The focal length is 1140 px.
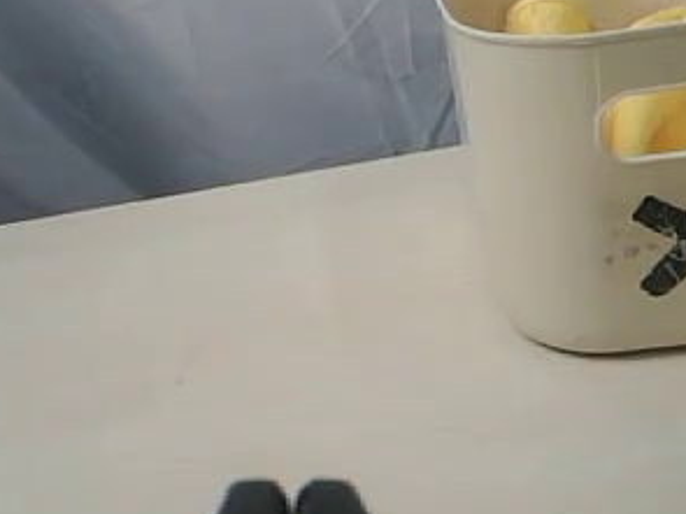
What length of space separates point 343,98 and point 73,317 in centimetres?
32.9

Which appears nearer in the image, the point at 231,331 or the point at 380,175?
the point at 231,331

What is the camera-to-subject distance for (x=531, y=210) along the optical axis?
0.46 meters

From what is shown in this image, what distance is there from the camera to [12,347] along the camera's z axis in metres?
0.56

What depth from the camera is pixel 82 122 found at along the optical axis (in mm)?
912

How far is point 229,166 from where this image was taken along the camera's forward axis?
35.33 inches

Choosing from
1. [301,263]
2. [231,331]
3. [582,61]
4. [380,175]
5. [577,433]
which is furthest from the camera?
[380,175]

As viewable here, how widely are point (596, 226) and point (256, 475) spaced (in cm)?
16.4

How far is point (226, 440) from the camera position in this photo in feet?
1.55

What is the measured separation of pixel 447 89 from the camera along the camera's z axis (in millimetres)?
829

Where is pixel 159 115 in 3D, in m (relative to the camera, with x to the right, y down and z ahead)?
(-0.143, -0.111, 0.885)

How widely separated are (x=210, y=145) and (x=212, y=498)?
19.21 inches

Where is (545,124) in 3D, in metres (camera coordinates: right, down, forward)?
(0.076, -0.050, 0.434)

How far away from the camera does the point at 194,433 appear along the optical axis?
1.574 ft

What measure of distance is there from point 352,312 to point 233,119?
35.7 centimetres

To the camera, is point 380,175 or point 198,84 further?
point 198,84

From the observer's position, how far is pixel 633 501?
411mm

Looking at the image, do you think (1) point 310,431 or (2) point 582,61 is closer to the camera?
(2) point 582,61

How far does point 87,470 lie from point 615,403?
0.705 ft

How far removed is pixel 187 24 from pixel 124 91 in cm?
8.6

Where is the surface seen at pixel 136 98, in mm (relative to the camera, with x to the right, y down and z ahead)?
(-161, -123, 881)

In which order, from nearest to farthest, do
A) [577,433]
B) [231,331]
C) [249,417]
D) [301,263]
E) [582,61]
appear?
1. [582,61]
2. [577,433]
3. [249,417]
4. [231,331]
5. [301,263]

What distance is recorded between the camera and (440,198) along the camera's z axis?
2.123ft
